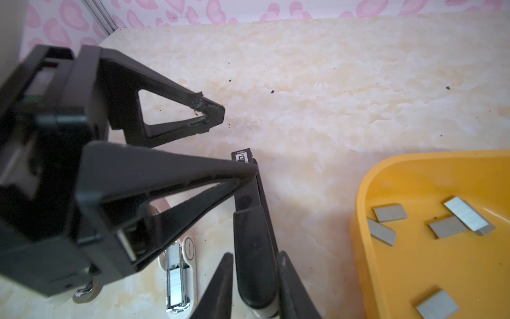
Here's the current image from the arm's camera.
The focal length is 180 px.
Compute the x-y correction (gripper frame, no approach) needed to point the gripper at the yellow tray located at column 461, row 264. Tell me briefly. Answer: Go 17.7 cm to the right and 5.4 cm down.
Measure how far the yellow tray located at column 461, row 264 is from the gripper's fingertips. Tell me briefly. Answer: About 18.8 cm from the yellow tray.
